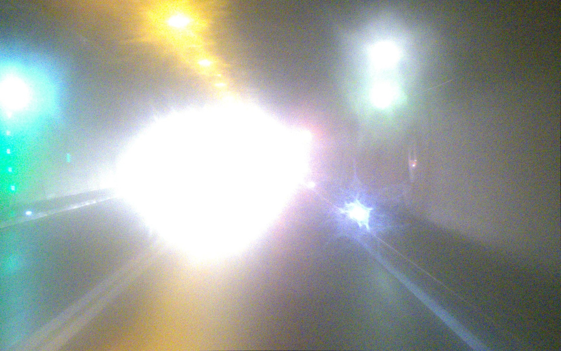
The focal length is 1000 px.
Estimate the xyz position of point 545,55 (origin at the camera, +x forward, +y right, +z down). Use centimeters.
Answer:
(1236, 329, -143)

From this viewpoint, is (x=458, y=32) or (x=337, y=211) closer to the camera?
(x=458, y=32)

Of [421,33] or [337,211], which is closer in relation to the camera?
[421,33]

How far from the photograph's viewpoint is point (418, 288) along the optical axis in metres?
11.7

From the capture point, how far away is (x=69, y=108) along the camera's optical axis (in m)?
34.2

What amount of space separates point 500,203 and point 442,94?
236 inches

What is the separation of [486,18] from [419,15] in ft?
16.7

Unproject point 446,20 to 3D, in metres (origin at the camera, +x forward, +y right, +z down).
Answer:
(17.86, 3.00, -2.68)

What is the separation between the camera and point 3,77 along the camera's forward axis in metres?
25.4

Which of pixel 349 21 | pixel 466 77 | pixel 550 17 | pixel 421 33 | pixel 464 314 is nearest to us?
pixel 464 314

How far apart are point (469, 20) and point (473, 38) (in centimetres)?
30

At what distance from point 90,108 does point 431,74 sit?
19.4 m

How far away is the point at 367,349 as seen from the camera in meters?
8.13

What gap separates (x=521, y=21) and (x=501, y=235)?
10.3 ft

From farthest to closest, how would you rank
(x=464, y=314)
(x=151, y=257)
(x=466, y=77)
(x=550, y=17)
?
(x=466, y=77)
(x=151, y=257)
(x=550, y=17)
(x=464, y=314)

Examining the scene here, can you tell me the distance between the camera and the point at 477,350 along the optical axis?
7.97 m

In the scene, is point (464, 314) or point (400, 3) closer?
point (464, 314)

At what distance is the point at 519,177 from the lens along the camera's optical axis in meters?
14.0

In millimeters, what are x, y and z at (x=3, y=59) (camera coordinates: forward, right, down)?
(24827, -6828, -2762)

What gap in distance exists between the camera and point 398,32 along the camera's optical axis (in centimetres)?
2345

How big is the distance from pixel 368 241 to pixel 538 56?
6286 mm

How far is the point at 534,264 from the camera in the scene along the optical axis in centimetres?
1233

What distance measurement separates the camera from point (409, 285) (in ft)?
39.2
